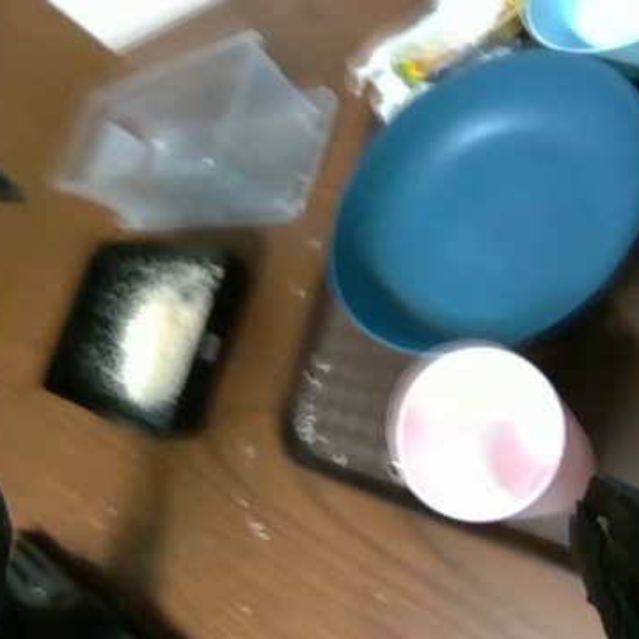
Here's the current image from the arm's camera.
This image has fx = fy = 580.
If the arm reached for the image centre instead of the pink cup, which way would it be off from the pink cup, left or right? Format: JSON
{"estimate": "left"}
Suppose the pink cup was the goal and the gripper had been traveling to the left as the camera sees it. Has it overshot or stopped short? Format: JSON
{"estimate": "overshot"}
